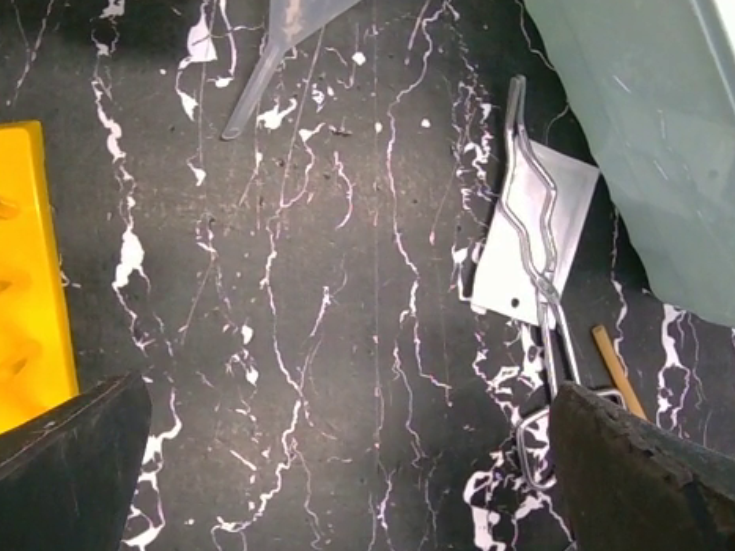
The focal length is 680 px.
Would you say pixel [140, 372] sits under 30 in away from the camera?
Yes

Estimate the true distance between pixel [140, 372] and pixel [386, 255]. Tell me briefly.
Straight line: 5.5 in.

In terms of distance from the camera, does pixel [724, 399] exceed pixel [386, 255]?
Yes

